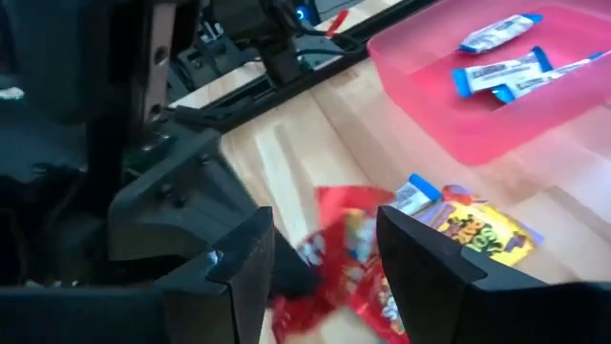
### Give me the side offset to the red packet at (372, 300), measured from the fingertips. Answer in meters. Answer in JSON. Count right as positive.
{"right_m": 0.041}

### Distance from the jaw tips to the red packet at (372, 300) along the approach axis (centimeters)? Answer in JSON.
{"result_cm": 8.6}

